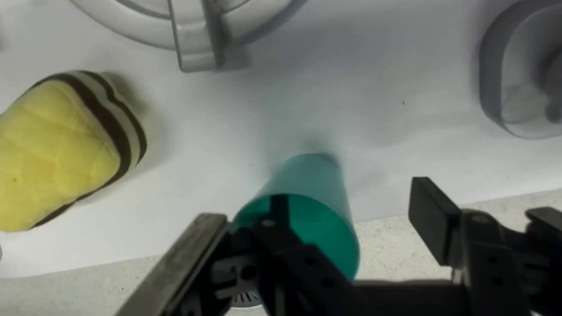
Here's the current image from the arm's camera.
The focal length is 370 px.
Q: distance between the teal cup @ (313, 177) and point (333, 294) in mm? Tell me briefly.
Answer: That's roughly 82 mm.
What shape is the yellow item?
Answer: Rounded and puffy, like a small cushion.
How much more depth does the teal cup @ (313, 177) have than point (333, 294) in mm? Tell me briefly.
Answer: About 80 mm.
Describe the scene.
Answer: A dark gripper reaches in from the bottom over a pale surface, with a teal cup lying near its fingers. A soft yellow item with brown and white stripes is on the left. Parts of grey objects show along the top and at the right edge.
